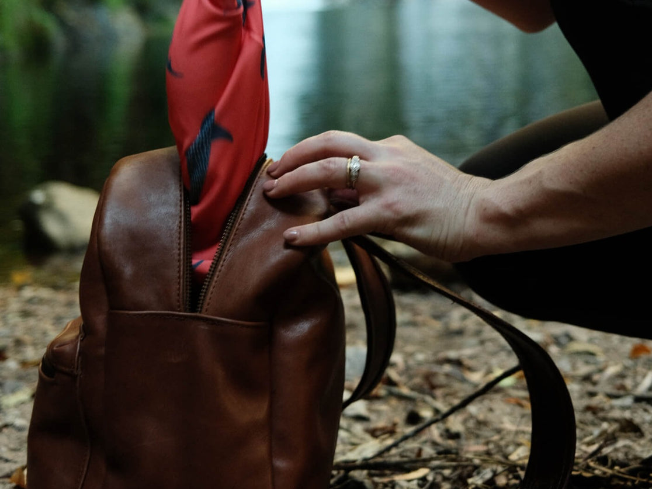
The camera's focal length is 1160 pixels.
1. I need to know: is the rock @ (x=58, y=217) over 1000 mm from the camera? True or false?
True.
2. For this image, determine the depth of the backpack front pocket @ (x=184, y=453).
857 mm.
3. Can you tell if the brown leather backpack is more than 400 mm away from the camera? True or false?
True.
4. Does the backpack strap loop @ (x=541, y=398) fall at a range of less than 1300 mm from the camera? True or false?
True.
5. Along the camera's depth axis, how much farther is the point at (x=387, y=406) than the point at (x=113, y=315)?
525 mm.
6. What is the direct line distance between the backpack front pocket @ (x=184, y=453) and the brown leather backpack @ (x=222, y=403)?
46 mm.
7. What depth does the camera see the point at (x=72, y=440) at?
893 mm.
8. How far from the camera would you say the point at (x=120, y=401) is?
856 mm.
